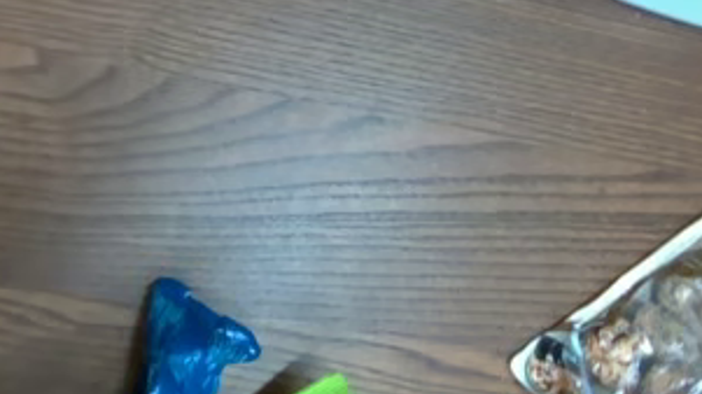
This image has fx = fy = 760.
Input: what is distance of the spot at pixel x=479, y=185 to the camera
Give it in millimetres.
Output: 436 mm
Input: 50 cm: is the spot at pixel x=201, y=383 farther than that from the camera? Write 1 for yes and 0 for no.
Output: 0
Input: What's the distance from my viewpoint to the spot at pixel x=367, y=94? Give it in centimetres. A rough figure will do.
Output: 42 cm
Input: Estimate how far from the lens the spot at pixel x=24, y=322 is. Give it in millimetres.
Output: 365 mm
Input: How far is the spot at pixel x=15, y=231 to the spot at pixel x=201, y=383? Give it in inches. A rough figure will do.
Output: 5 in
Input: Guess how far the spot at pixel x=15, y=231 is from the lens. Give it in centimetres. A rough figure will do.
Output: 37 cm
